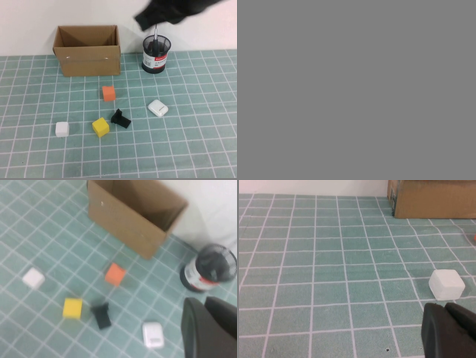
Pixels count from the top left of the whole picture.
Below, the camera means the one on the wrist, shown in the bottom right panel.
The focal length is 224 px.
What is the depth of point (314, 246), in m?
0.386
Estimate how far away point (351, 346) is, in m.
0.250
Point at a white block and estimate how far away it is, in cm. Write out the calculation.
Pixel: (447, 284)
Endpoints: (447, 269), (447, 300)
Span in pixels = 300 - 269 = 31 px
Physical span: about 4.2 cm
Distance from the camera = focal length * physical span / span in pixels = 224 * 4.2 / 31 = 30.3 cm
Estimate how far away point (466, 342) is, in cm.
7.3
